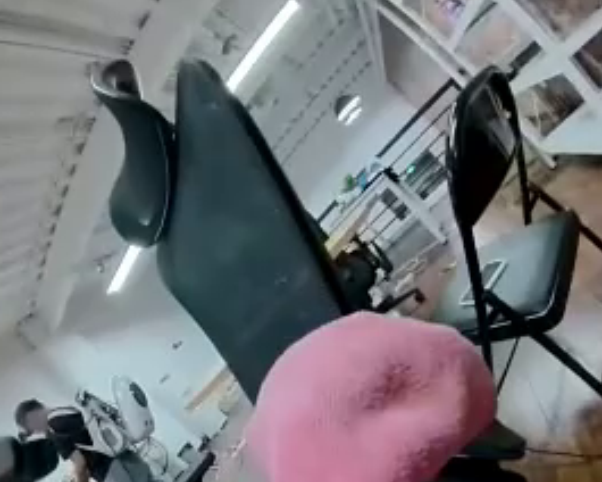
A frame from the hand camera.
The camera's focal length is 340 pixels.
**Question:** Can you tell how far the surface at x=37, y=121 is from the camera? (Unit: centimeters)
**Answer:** Approximately 228.2 cm.

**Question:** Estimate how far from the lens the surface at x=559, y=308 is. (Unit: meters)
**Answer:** 0.522 m, roughly.

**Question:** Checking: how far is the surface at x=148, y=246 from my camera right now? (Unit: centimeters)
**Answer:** I'd say 62.3 cm.

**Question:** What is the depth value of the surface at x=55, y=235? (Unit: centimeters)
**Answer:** Roughly 328.9 cm from the viewpoint.

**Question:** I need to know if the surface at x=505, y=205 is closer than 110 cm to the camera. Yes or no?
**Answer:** no

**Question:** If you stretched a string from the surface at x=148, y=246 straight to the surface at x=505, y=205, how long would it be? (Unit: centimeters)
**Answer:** Roughly 233.8 cm.

